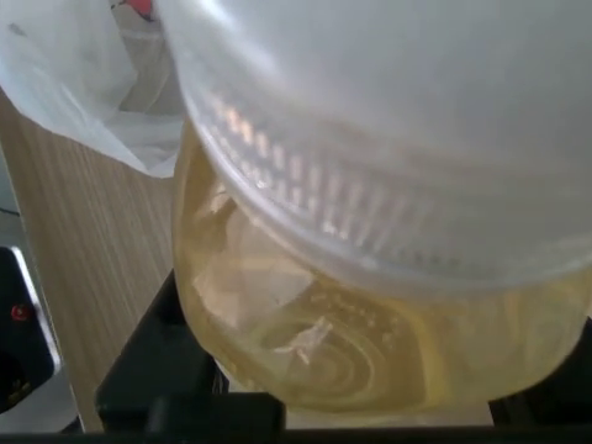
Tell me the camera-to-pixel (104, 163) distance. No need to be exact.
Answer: about 0.34 m
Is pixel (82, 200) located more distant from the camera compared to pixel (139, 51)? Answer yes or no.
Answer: no
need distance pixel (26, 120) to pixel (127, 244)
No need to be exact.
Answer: about 0.13 m
